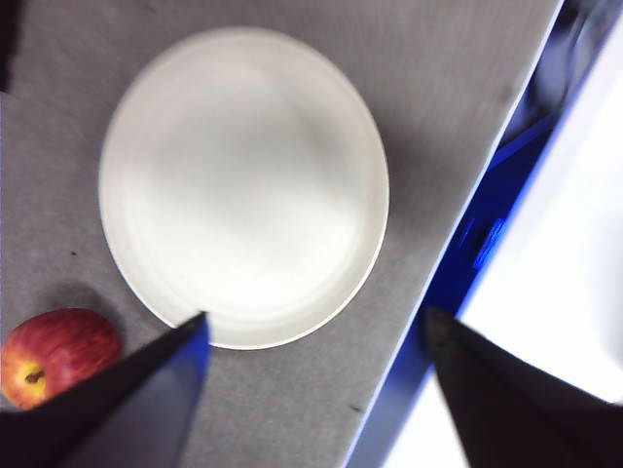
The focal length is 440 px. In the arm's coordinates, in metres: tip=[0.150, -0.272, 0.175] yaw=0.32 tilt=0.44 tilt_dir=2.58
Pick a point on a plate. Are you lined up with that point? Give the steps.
Plate: at (245, 180)
Spot straight below the gripper: (396, 273)
Offset right in the image: about -0.101 m
Offset up in the image: about 0.063 m
Image right, in the arm's axes = (cos(yaw), sin(yaw)) = (cos(0.32), sin(0.32)) = (0.949, 0.315)
Image up, in the arm's axes = (-sin(yaw), cos(yaw)) = (-0.315, 0.949)
Move = offset right * image right + offset up * image up = -0.101 * (0.949, 0.315) + 0.063 * (-0.315, 0.949) = (-0.116, 0.028) m
New position = tip + move = (0.150, -0.272) + (-0.116, 0.028) = (0.034, -0.244) m
Length of the move = sqrt((-0.116)^2 + 0.028^2) = 0.119 m
Lined up (within 0.02 m)? 0.119 >= 0.02, so no
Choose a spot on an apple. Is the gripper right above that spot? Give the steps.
Apple: at (63, 345)
Spot straight below the gripper: (396, 273)
Offset right in the image: about -0.210 m
Offset up in the image: about -0.046 m
Image right, in the arm's axes = (cos(yaw), sin(yaw)) = (cos(0.32), sin(0.32)) = (0.949, 0.315)
Image up, in the arm's axes = (-sin(yaw), cos(yaw)) = (-0.315, 0.949)
Move = offset right * image right + offset up * image up = -0.210 * (0.949, 0.315) + (-0.046) * (-0.315, 0.949) = (-0.185, -0.110) m
New position = tip + move = (0.150, -0.272) + (-0.185, -0.110) = (-0.035, -0.382) m
Length of the move = sqrt((-0.185)^2 + (-0.110)^2) = 0.215 m
Lined up (within 0.02 m)? 0.215 >= 0.02, so no
